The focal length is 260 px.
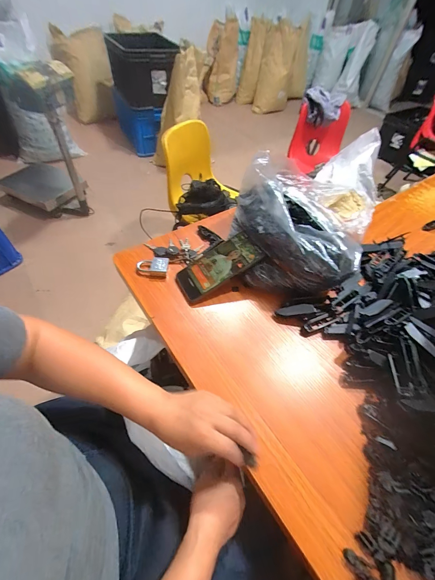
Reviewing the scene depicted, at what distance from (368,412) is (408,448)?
0.057 metres

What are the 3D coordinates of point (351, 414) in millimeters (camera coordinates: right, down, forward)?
(200, 185, 381)

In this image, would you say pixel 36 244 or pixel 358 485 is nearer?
pixel 358 485

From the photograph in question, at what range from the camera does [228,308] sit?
480 millimetres

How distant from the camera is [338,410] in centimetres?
38.4

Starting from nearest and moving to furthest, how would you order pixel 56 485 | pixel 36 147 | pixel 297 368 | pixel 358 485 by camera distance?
pixel 56 485, pixel 358 485, pixel 297 368, pixel 36 147

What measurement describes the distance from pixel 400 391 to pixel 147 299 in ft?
1.395

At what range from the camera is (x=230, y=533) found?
328 mm

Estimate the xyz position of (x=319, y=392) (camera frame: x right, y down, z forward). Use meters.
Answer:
(0.161, 0.160, 0.400)

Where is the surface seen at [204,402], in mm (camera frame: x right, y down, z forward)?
(-16, 145, 329)

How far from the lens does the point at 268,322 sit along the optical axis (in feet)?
1.538

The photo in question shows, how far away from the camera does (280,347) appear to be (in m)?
0.442

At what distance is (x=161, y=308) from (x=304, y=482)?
1.102 feet

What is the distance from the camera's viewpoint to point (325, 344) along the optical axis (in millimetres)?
450

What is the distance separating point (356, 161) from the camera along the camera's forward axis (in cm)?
140.0

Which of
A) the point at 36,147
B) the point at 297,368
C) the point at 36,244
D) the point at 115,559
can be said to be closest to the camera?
the point at 115,559

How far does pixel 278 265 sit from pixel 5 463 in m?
0.422

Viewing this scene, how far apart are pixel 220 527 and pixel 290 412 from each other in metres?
0.166

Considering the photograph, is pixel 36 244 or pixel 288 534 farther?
pixel 36 244

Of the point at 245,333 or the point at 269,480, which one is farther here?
the point at 245,333

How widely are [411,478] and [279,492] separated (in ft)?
0.530

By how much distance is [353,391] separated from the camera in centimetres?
40.1

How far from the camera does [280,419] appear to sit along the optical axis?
0.376 metres
